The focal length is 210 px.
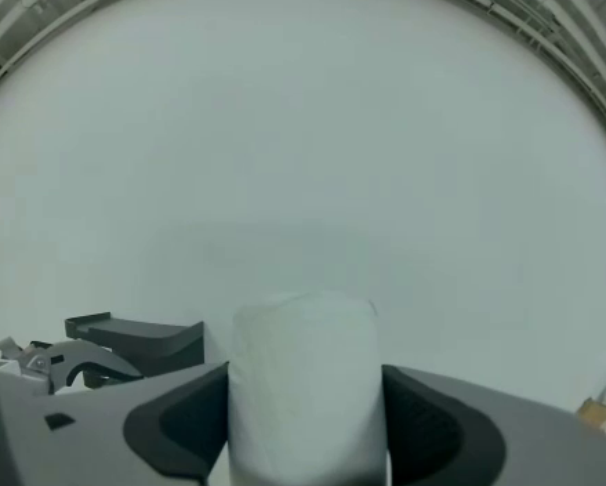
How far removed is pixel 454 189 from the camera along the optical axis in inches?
12.35

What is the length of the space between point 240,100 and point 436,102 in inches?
15.38

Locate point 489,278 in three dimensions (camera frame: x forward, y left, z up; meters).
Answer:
(0.287, -0.326, -0.055)

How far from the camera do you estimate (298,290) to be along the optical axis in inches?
10.53

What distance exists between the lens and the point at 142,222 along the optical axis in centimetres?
27.1

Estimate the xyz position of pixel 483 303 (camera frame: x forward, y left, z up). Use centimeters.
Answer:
(27.8, -30.9, -9.6)

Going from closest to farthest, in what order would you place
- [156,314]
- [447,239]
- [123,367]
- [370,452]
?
[370,452], [123,367], [156,314], [447,239]

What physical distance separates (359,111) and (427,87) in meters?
0.21

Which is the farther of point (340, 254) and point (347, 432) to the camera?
point (340, 254)

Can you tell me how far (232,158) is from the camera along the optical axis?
299 mm

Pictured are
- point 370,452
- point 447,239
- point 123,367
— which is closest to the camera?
point 370,452

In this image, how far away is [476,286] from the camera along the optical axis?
282mm

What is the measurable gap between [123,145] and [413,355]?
1.960 ft

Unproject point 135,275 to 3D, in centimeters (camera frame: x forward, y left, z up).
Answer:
(25.6, 24.6, -4.3)

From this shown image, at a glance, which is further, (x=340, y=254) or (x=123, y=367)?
(x=340, y=254)

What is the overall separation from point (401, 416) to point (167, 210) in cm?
34.4

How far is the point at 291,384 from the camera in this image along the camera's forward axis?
77 mm

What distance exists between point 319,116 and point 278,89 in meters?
0.10

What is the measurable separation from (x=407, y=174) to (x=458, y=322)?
252mm

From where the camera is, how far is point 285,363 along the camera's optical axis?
8.1 cm

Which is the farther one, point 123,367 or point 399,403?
point 123,367

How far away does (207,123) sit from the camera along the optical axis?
310 millimetres

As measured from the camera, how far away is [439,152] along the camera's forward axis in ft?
1.07
